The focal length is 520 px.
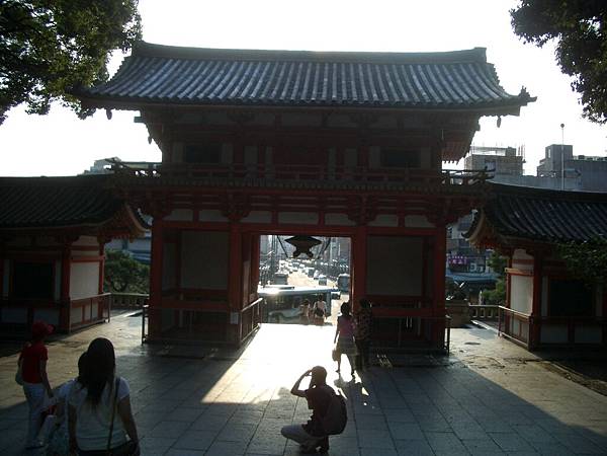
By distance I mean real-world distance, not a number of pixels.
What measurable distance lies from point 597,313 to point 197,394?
1371 centimetres

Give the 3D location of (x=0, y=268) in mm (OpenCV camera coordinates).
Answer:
(-10459, 1379, 18047)

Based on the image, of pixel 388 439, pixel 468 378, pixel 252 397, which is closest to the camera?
pixel 388 439

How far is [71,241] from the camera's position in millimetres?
17906

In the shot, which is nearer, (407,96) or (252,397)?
(252,397)

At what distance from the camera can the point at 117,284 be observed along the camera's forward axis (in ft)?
104

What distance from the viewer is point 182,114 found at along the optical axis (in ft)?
55.7

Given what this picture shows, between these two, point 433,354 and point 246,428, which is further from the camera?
point 433,354

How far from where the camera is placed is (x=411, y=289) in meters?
18.3

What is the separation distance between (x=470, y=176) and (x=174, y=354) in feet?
33.0

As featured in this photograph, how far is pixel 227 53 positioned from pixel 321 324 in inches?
538

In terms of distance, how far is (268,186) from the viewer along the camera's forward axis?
15.4m

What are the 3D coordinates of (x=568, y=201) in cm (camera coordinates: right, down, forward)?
(994, -101, 1964)

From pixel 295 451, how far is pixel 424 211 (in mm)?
10056

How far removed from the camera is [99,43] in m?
15.9

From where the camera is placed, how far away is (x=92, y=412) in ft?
15.3

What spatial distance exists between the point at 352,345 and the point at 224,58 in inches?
504

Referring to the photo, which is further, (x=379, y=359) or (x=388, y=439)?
(x=379, y=359)

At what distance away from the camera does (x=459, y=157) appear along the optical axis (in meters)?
22.1

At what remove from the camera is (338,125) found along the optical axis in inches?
665

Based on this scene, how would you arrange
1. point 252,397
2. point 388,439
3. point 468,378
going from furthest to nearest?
point 468,378, point 252,397, point 388,439

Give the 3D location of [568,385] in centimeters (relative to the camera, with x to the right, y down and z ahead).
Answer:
(652, 388, 1288)

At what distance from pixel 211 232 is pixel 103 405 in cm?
1421
